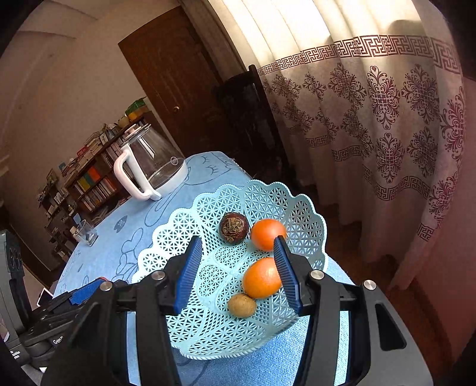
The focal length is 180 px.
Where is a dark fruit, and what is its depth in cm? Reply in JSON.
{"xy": [233, 227], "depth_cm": 22.5}
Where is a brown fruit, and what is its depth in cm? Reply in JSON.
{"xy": [242, 306], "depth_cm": 14.2}
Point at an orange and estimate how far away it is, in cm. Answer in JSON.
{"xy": [261, 280], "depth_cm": 14.9}
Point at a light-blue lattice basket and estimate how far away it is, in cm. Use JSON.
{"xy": [205, 331], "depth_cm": 13.7}
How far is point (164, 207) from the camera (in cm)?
39.9
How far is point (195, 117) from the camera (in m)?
1.853
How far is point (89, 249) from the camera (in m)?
0.453
